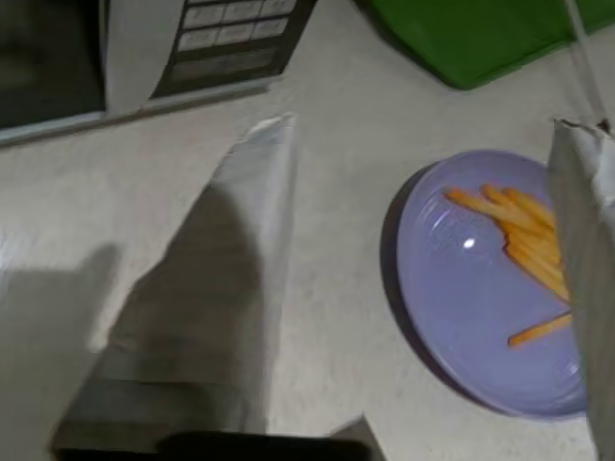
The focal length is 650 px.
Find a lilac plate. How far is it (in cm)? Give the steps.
Position in the image: (475, 300)
Opposite edges: (459, 155), (505, 413)
Size in pixels = √((505 − 459)² + (413 − 155)²) = 262 px
Real size ≈ 18.0 cm
Distance from the camera = focal length × real size ÷ size in pixels = 650 × 18.0 ÷ 262 = 44.7 cm
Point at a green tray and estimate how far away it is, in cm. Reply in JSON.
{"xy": [466, 7], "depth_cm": 58.9}
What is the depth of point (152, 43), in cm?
33.9
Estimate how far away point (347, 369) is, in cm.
39.6
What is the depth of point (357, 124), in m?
0.487
